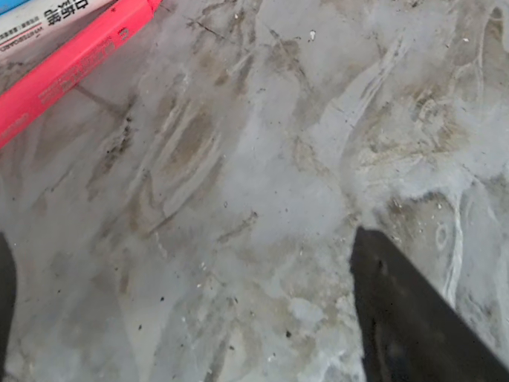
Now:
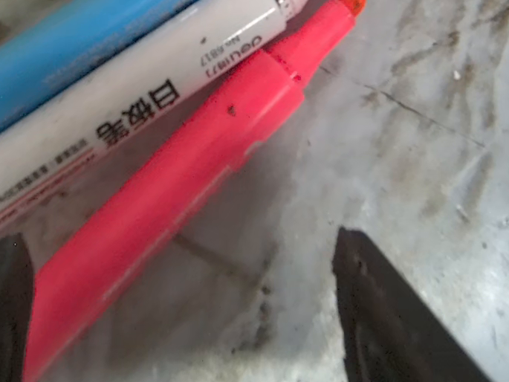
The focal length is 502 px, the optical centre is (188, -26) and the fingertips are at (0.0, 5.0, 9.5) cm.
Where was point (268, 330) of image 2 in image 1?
[128, 141]
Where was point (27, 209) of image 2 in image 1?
[3, 53]
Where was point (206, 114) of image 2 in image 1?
[103, 16]
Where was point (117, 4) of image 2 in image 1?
out of view
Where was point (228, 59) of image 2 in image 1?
out of view
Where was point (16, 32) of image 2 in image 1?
out of view
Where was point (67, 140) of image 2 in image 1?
[28, 18]
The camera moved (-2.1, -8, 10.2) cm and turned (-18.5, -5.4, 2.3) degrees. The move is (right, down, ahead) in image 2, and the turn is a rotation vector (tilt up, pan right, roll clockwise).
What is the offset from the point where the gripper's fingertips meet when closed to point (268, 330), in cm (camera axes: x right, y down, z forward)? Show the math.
In image 1: (128, 141)
Lens distortion: small
With the camera's turn undone = (128, 141) rotated by (18.5, 5.4, -2.3) degrees = (181, -26)
Disparity in y = -26 - 330 = -356 px
Pixels from centre = -26 - (-26) = 0 px
Depth = (focal length * move down - pixels from centre * move ahead) / disparity = (502 * (-8) - 0 * 10.2) / (-356) = (-4016 - 0) / (-356) = -4016 / (-356) = 11.3 cm
Right of the camera: about 1.8 cm
Down from the camera: about 7.5 cm
From the fingertips = (right, down, depth) - fingertips = (1.8, 7.5, 11.3) - (0.0, 5.0, 9.5) = (1.8, 2.5, 1.8) cm
Between the fingers? no
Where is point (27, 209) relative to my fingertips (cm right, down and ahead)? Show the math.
In image 1: (3, 53)
Lens distortion: small
With the camera's turn undone = (3, 53) rotated by (18.5, 5.4, -2.3) degrees = (55, -104)
Disparity in y = -104 - 209 = -313 px
Pixels from centre = -104 - (-26) = -78 px
Depth = (focal length * move down - pixels from centre * move ahead) / disparity = (502 * (-8) - (-78) * 10.2) / (-313) = (-4016 - (-795.6)) / (-313) = -3220.4 / (-313) = 10.3 cm
Right of the camera: about -3.3 cm
Down from the camera: about 4.5 cm
From the fingertips = (right, down, depth) - fingertips = (-3.3, 4.5, 10.3) - (0.0, 5.0, 9.5) = (-3.3, -0.5, 0.8) cm
Between the fingers? maybe
